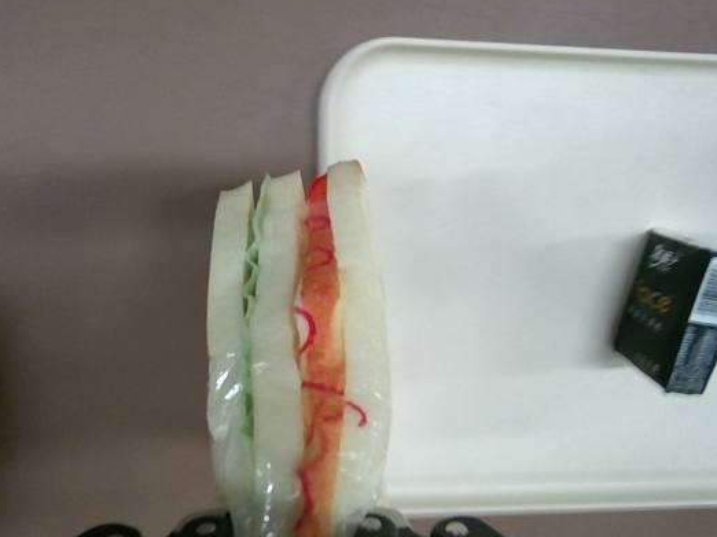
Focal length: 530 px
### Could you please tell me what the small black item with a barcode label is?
A small black box.

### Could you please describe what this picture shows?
A plastic-wrapped sandwich with green and orange-red fillings is held by a gripper over a brownish surface, beside a white tray with a small black box on it.

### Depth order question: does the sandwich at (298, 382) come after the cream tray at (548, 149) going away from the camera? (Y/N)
N

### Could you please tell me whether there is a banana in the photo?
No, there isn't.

